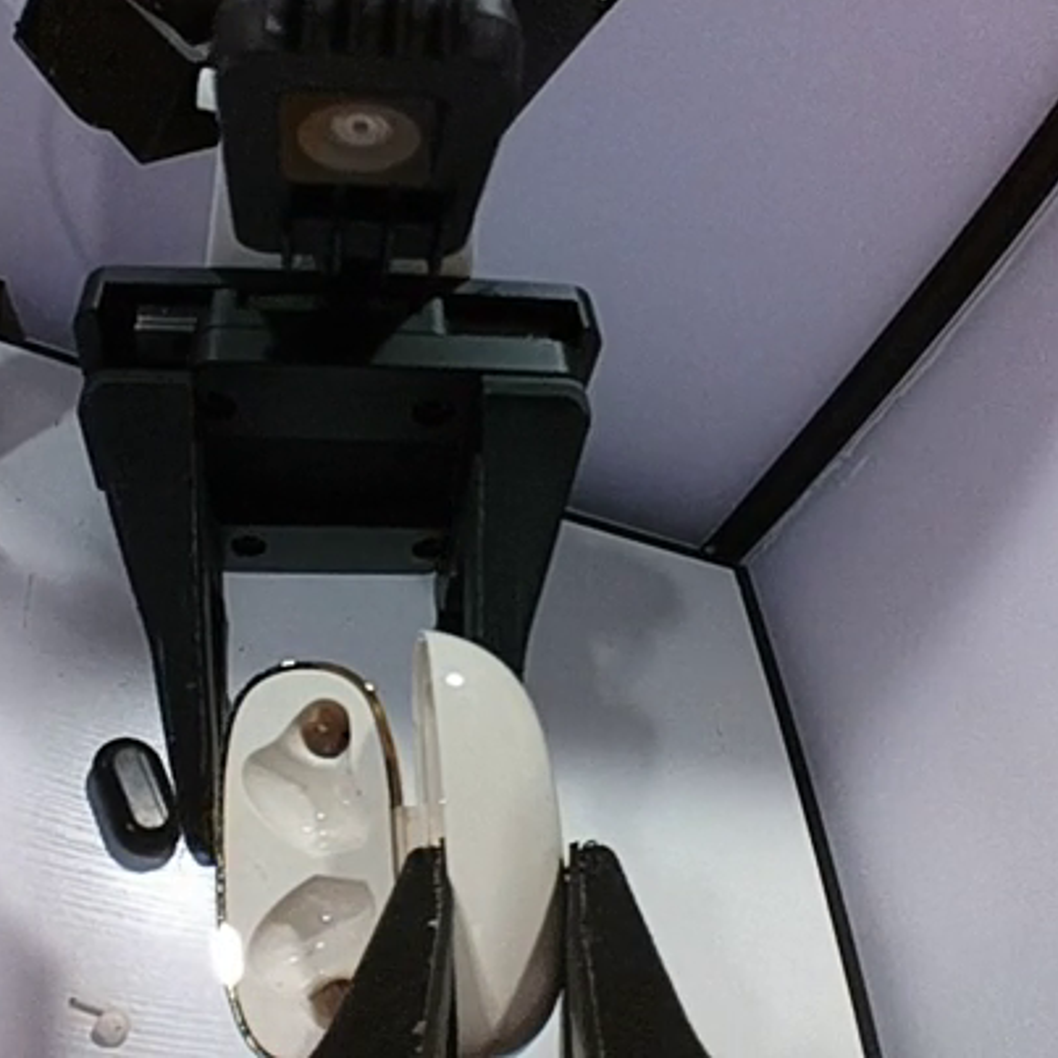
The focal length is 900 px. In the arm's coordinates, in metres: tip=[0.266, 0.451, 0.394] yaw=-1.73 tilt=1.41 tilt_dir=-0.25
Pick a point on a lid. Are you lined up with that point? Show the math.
Lid: pixel (494, 823)
Going straight down, the gripper lands at: (513, 885)
Gap right in the picture ≈ -0.006 m
Gap up in the picture ≈ 0.004 m
Picture right, in the arm's axes = (cos(yaw), sin(yaw)) = (cos(-1.73), sin(-1.73)) = (-0.159, -0.987)
Picture up, in the arm's axes = (-sin(yaw), cos(yaw)) = (0.987, -0.159)
Move = gap right · picture right + gap up · picture up = -0.006 · (-0.159, -0.987) + 0.004 · (0.987, -0.159) = (0.005, 0.005) m
Goal = tip + move = (0.266, 0.451) + (0.005, 0.005) = (0.271, 0.456) m
Length of the move = √(0.005² + 0.005²) = 0.007 m
Lined up (within 0.02 m)? 0.007 < 0.02, so yes
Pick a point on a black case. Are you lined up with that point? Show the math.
Black case: pixel (129, 796)
Going straight down, the gripper lands at: (513, 885)
Gap right in the picture ≈ -0.029 m
Gap up in the picture ≈ 0.177 m
Picture right, in the arm's axes = (cos(yaw), sin(yaw)) = (cos(-1.73), sin(-1.73)) = (-0.159, -0.987)
Picture up, in the arm's axes = (-sin(yaw), cos(yaw)) = (0.987, -0.159)
Move = gap right · picture right + gap up · picture up = -0.029 · (-0.159, -0.987) + 0.177 · (0.987, -0.159) = (0.179, 0.000) m
Goal = tip + move = (0.266, 0.451) + (0.179, 0.000) = (0.445, 0.451) m
Length of the move = √(0.179² + 0.000²) = 0.179 m
Lined up (within 0.02 m)? 0.179 ≥ 0.02, so no
